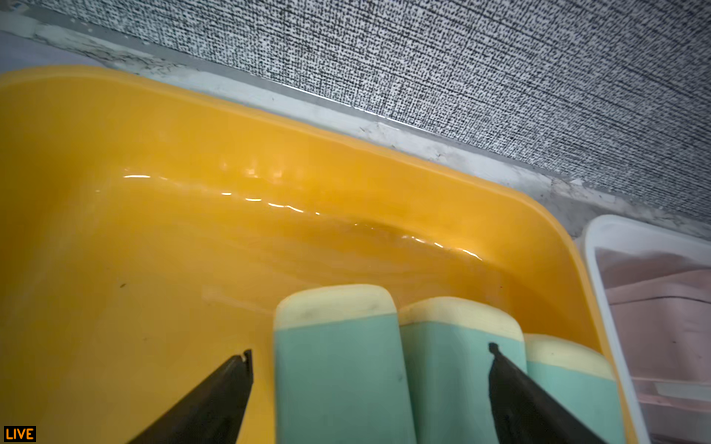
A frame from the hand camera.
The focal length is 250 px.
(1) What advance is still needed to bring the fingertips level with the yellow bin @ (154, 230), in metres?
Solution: 0.085
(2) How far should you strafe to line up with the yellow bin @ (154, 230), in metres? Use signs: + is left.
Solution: +0.140
